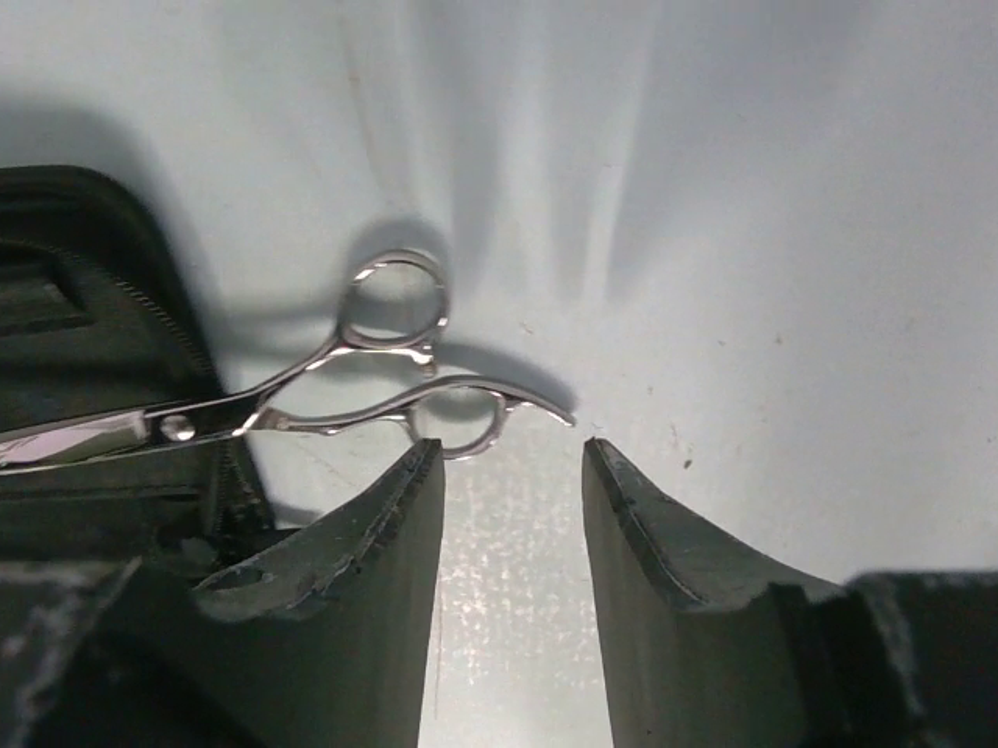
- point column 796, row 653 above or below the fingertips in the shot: below
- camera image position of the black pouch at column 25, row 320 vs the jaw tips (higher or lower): higher
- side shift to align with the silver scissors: 10 centimeters to the left
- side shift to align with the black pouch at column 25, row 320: 12 centimeters to the left
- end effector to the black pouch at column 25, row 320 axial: 3 centimeters
